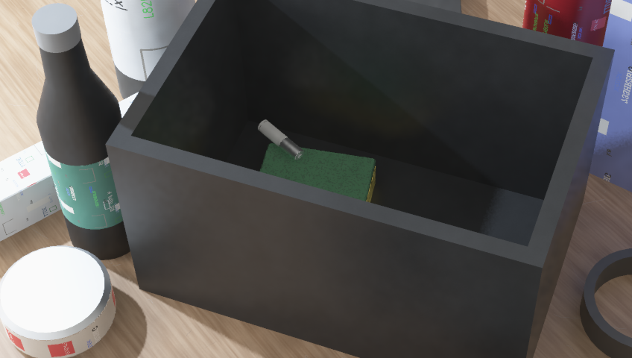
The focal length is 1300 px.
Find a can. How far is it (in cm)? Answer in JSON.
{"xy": [57, 302], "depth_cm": 95.2}
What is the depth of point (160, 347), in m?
0.965
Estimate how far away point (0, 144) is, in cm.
109.9
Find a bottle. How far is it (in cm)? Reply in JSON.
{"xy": [78, 134], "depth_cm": 90.8}
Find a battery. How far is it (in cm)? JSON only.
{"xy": [281, 140], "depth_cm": 103.5}
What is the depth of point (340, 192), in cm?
101.3
